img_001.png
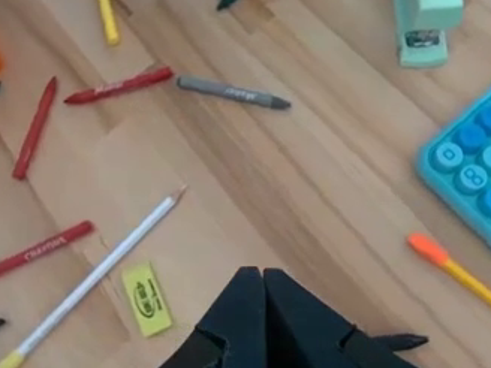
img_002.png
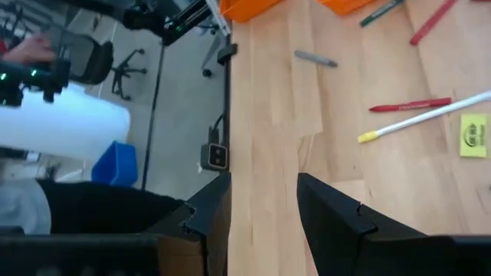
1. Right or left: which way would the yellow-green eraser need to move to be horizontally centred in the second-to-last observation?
right
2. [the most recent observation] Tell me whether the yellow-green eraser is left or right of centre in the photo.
right
